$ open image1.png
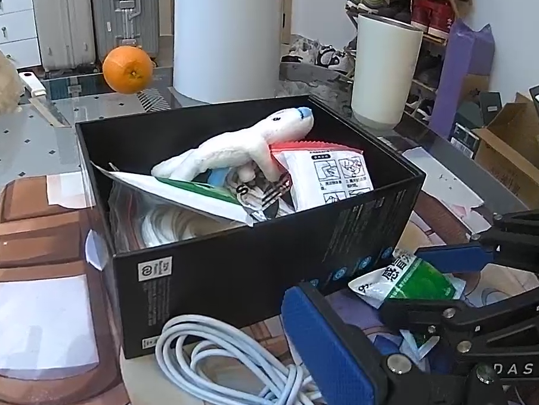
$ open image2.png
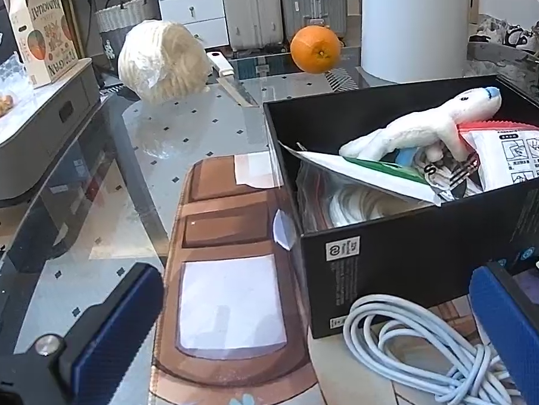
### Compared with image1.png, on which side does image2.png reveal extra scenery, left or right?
left

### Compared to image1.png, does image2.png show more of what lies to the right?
no

